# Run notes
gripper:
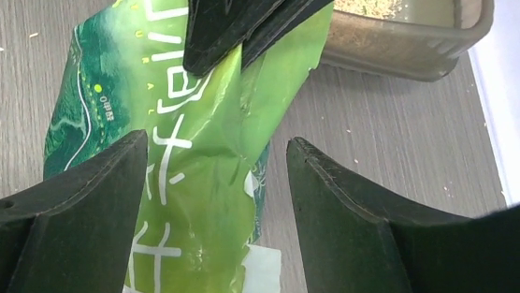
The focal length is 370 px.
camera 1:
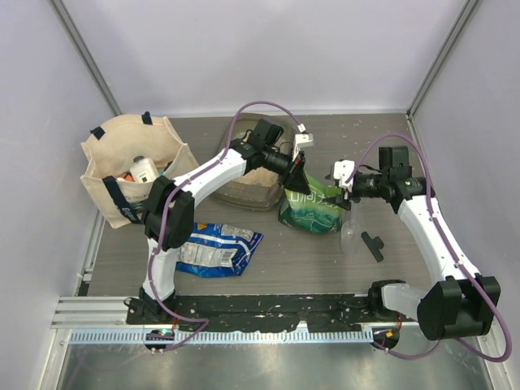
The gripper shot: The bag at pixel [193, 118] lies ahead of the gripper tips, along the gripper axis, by 0.6 inches.
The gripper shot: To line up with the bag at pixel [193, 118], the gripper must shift left.
